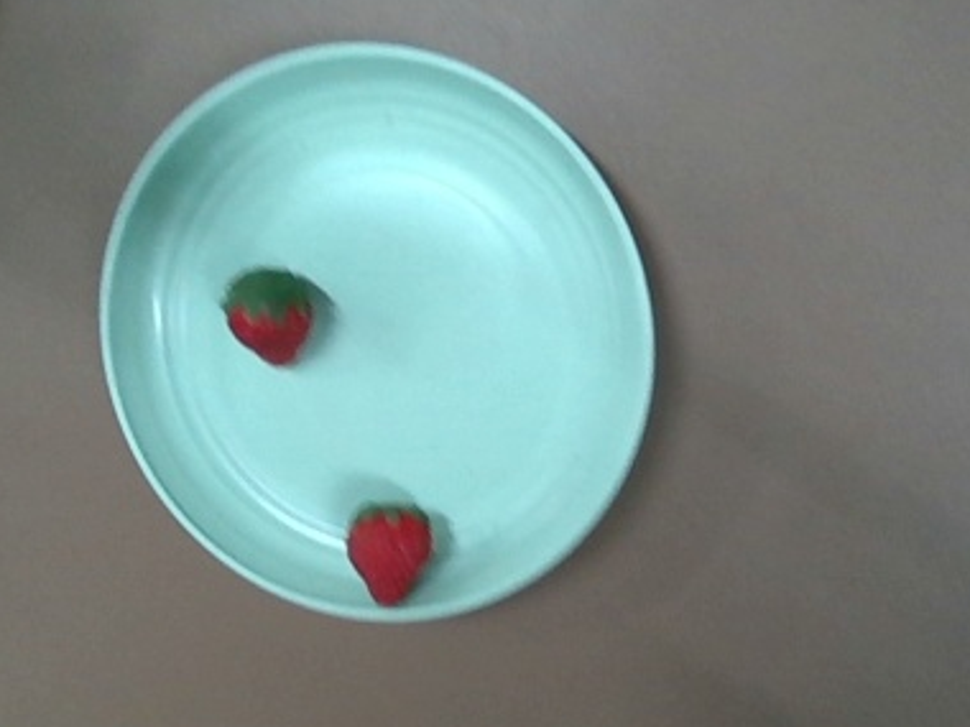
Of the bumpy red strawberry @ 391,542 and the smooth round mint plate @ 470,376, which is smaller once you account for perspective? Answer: the bumpy red strawberry
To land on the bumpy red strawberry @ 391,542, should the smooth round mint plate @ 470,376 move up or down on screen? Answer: down
